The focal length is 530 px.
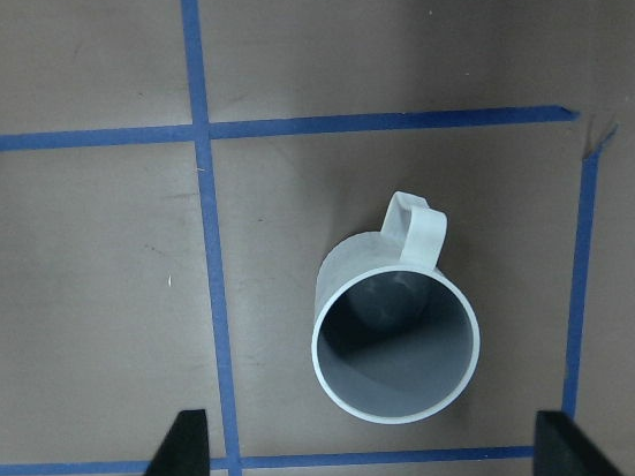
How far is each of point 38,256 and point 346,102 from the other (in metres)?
0.223

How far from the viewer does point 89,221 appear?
1.131ft

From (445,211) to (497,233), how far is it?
1.47 inches

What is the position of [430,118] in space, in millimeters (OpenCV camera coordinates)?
(69, -73, 329)

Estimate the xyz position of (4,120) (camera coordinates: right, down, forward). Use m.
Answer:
(-0.192, -0.072, 0.329)

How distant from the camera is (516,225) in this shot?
0.345 meters

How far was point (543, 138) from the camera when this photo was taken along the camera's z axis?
0.332 m

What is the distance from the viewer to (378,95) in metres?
0.326

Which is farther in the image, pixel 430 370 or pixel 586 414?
pixel 586 414

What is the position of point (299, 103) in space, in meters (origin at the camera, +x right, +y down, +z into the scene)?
(-0.011, -0.082, 0.327)

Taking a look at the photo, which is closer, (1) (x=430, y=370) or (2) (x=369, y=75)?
(1) (x=430, y=370)

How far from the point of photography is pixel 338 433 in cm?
38.4

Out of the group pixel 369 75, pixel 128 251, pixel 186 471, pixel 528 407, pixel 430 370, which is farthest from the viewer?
pixel 528 407

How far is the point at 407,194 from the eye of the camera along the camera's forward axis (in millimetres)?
317

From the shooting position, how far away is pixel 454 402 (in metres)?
0.378

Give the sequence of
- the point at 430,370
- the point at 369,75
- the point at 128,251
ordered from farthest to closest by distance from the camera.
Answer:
1. the point at 128,251
2. the point at 369,75
3. the point at 430,370

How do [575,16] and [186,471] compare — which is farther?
[575,16]

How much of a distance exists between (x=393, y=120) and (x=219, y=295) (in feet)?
0.525

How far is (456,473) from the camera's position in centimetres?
39.2

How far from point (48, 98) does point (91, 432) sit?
0.233 meters

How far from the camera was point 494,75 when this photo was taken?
1.059ft

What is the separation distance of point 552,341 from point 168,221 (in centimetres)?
27.1

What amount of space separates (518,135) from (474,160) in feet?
0.098
